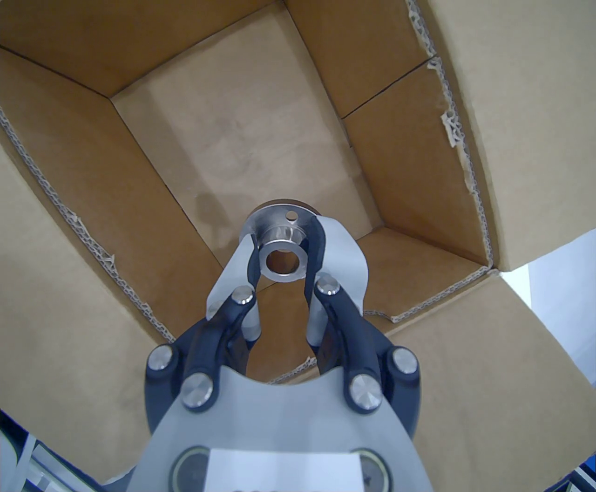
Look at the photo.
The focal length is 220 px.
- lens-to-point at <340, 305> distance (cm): 8.0
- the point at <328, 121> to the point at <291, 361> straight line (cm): 25.2
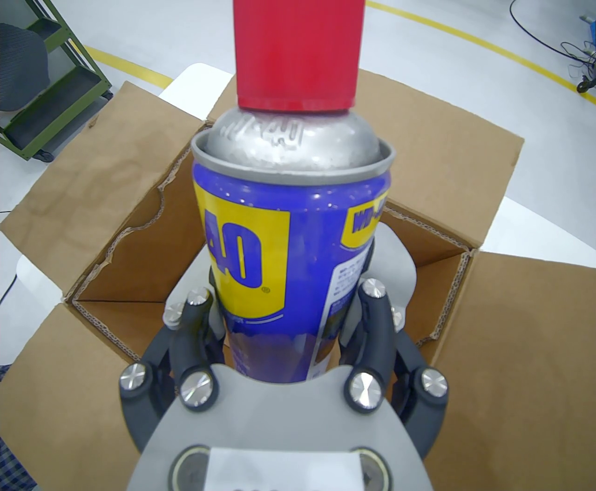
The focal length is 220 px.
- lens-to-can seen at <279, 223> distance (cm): 5.6
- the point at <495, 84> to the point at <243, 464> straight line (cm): 214.5
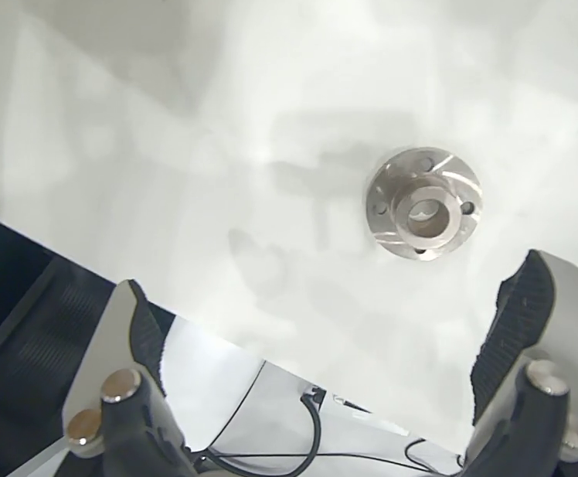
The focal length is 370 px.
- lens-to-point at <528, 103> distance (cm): 15.4
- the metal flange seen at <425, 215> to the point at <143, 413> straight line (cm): 14.9
